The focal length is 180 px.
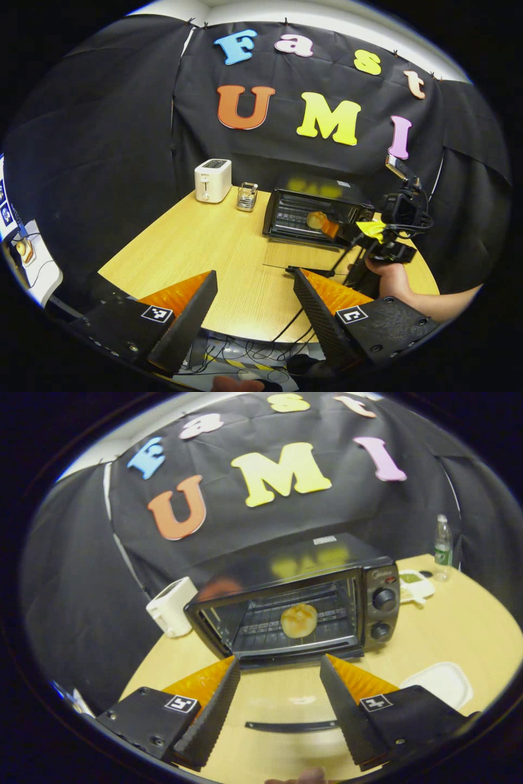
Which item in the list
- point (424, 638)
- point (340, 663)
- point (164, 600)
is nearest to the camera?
point (340, 663)

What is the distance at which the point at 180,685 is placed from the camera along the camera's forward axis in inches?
3.56

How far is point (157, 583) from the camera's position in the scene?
75.4 cm

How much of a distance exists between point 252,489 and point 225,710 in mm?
766

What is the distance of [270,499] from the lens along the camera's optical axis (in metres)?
0.62

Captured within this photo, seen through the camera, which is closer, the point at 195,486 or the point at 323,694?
the point at 323,694

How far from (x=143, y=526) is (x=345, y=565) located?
2.718 ft

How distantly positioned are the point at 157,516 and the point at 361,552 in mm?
795

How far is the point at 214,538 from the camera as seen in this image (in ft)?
2.35

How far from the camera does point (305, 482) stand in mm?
565

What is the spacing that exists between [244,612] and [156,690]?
1.226 ft

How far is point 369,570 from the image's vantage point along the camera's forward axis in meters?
0.19

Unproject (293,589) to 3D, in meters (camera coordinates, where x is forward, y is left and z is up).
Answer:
(0.223, -0.041, -0.002)

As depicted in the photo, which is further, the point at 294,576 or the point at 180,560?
the point at 180,560

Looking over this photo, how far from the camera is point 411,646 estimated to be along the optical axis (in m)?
0.22

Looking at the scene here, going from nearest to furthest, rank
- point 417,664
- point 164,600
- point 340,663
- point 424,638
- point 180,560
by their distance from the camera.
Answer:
point 340,663 → point 417,664 → point 424,638 → point 164,600 → point 180,560

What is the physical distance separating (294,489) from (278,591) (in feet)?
1.93

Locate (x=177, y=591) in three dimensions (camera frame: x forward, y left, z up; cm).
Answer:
(54.2, 28.3, -1.0)

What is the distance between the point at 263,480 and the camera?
595mm

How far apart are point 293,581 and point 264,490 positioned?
0.59 meters

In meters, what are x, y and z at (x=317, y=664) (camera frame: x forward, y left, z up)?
(0.289, -0.104, -0.165)

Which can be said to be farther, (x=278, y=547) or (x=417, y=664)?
(x=278, y=547)

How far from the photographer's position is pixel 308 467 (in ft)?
1.74
